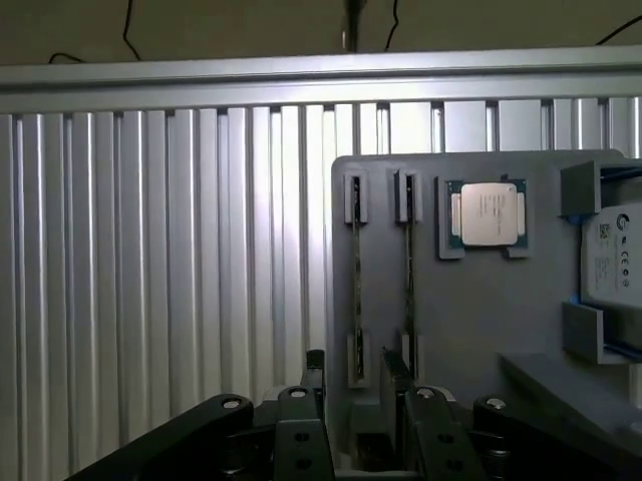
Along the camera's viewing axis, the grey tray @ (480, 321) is 27.9 cm out.
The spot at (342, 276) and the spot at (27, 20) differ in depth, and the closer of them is the spot at (342, 276).
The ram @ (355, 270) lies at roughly 27.8 cm from the camera.
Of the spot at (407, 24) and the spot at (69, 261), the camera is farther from the spot at (407, 24).
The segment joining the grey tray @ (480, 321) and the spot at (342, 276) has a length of 10.3 cm.
